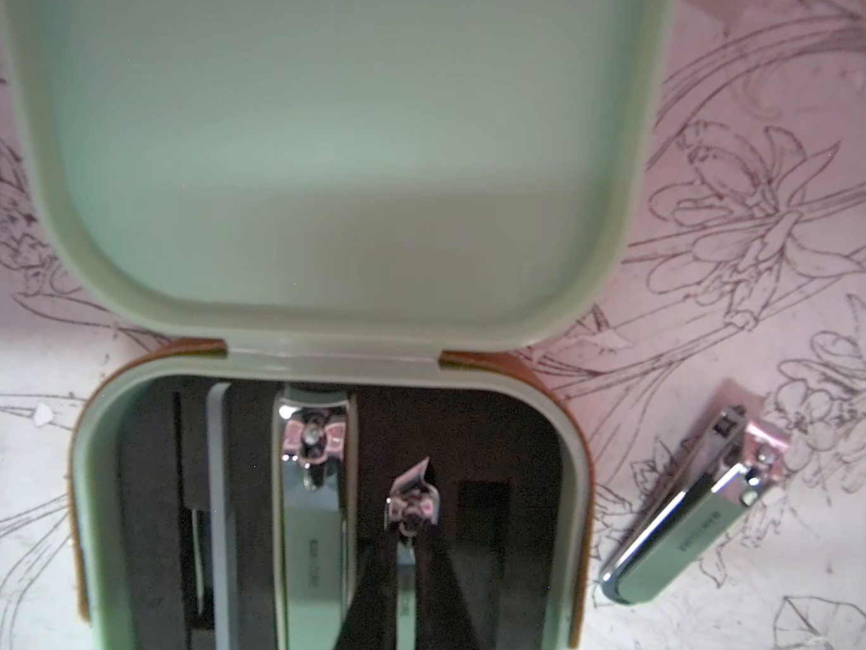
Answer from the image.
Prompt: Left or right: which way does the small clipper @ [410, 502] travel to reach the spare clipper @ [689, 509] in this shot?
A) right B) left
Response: A) right

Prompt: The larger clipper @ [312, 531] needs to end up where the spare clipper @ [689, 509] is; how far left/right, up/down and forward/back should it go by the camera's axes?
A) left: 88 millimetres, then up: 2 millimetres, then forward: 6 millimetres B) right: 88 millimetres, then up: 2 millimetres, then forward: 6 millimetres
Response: B) right: 88 millimetres, then up: 2 millimetres, then forward: 6 millimetres

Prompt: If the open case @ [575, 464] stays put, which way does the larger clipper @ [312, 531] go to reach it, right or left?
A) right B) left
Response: A) right

